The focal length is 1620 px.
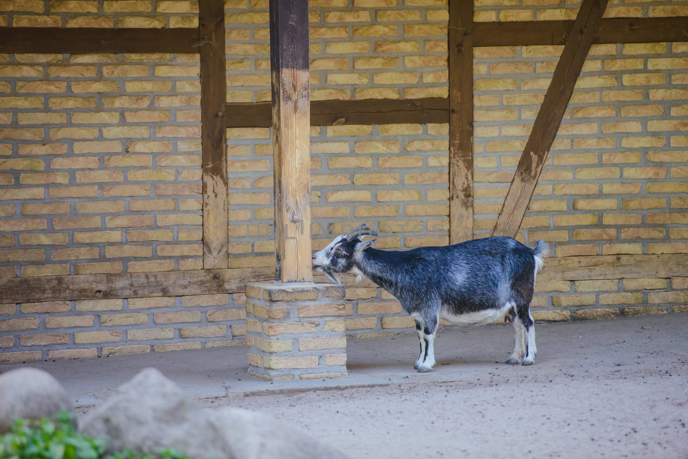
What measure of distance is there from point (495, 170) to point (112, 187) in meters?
3.73

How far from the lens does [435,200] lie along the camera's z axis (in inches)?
612

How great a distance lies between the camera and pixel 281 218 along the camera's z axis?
11.7m

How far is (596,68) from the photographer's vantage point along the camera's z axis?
15.8 metres

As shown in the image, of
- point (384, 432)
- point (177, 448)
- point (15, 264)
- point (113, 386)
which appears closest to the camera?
point (177, 448)

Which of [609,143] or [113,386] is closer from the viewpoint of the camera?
[113,386]

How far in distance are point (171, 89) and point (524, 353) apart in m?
4.17

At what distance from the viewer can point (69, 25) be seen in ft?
46.7

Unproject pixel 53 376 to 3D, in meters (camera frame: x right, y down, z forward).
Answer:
(-2.25, 1.14, 12.55)

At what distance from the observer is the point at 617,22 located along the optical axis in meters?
15.7

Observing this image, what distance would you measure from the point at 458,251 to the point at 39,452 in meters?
7.11

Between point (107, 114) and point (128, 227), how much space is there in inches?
40.8

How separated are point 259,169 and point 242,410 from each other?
8241 millimetres

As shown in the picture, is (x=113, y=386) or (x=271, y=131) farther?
(x=271, y=131)

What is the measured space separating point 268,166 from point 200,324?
5.16 ft

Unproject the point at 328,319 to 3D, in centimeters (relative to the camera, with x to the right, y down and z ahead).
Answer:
(-11, 65, 1169)

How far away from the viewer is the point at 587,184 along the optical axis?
15.9 metres

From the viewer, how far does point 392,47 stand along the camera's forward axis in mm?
15305

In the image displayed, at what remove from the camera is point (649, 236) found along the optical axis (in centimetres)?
1609

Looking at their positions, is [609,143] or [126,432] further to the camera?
[609,143]

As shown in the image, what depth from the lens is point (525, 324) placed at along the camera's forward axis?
12.5 m

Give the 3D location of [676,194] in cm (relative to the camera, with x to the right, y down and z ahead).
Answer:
(331, -35, 1611)

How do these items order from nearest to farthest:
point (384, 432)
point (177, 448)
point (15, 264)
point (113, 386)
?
point (177, 448)
point (384, 432)
point (113, 386)
point (15, 264)
